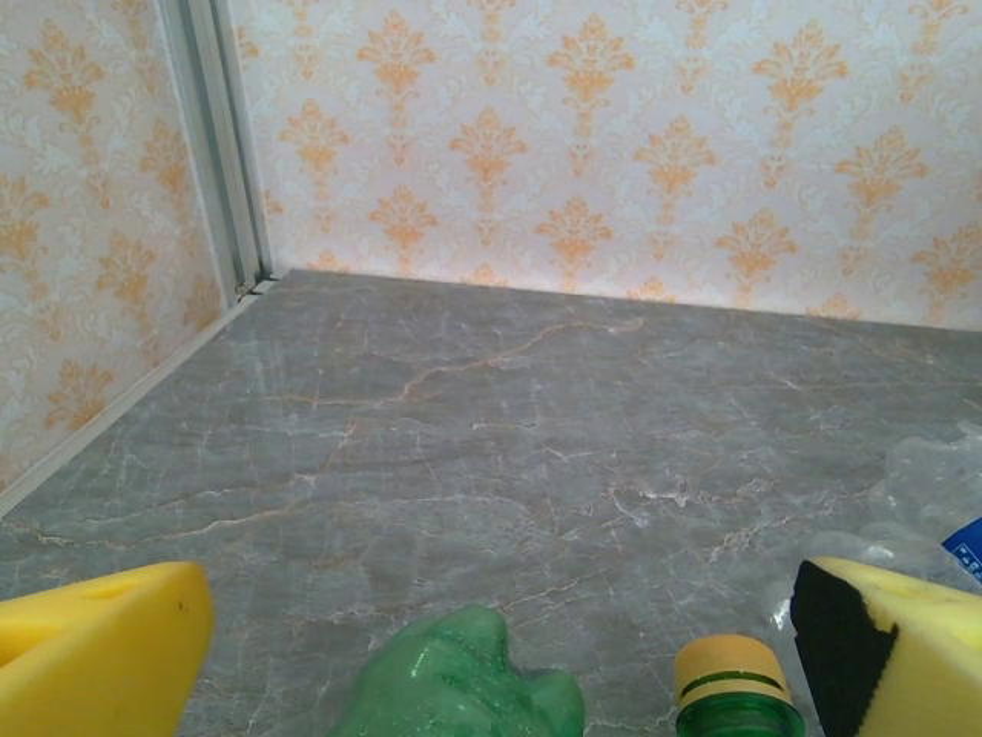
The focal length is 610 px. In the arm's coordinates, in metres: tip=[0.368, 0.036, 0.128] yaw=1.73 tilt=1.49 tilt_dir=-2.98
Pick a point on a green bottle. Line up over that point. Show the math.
Green bottle: at (731, 690)
Spot straight below the gripper: below the picture
Error right in the picture ≈ 0.068 m
Error up in the picture ≈ 0.034 m
Picture right, in the arm's axes = (cos(yaw), sin(yaw)) = (cos(1.73), sin(1.73)) = (-0.159, 0.987)
Picture up, in the arm's axes = (-sin(yaw), cos(yaw)) = (-0.987, -0.159)
Move = error right · picture right + error up · picture up = 0.068 · (-0.159, 0.987) + 0.034 · (-0.987, -0.159) = (-0.044, 0.062) m
Target = tip + move = (0.368, 0.036) + (-0.044, 0.062) = (0.324, 0.098) m
Length of the move = √((-0.044)² + 0.062²) = 0.076 m
Already lined up (within 0.02 m)? 0.076 ≥ 0.02, so no
